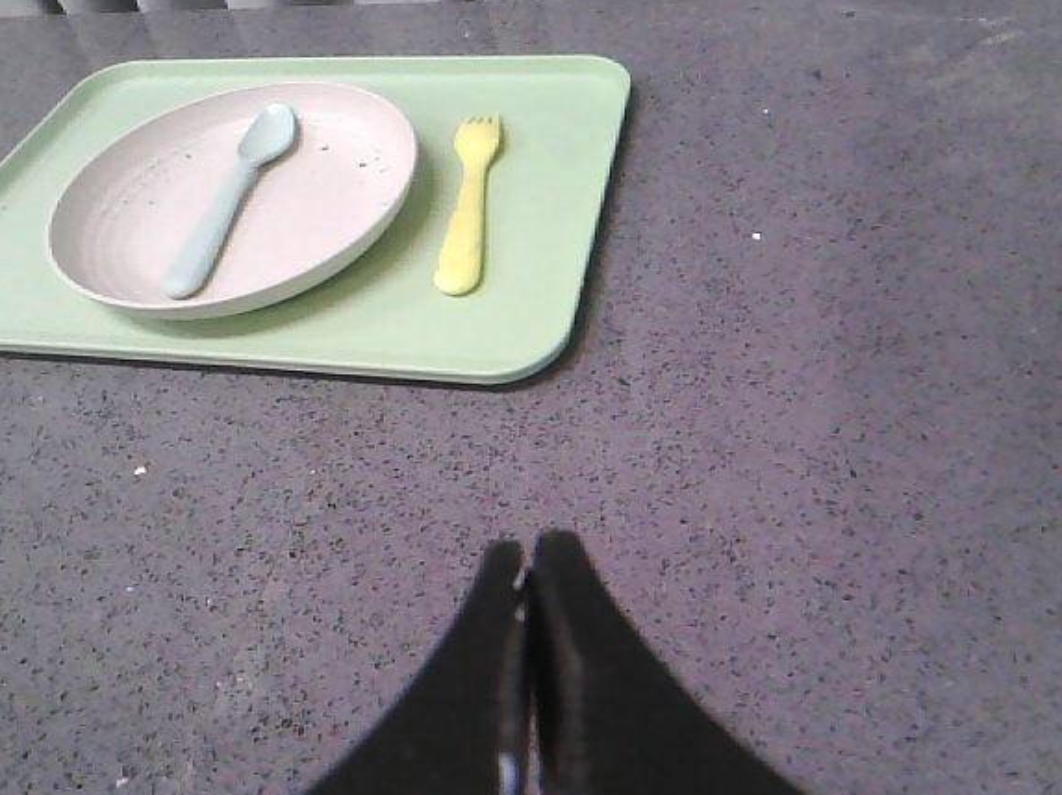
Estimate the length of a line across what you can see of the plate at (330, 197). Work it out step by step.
Real size ≈ 19.3 cm
Opposite edges: (53, 262), (415, 142)
Size in the image = √((415 − 53)² + (262 − 142)²) = 381 px
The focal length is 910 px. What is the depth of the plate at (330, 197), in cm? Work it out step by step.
Distance from the camera = focal length × real size ÷ size in the image = 910 × 19.3 ÷ 381 = 46.1 cm
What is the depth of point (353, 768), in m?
0.07
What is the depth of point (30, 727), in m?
0.32
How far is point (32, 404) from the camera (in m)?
0.43
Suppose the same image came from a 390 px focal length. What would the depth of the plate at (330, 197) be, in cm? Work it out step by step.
Distance from the camera = focal length × real size ÷ size in the image = 390 × 19.3 ÷ 381 = 19.8 cm
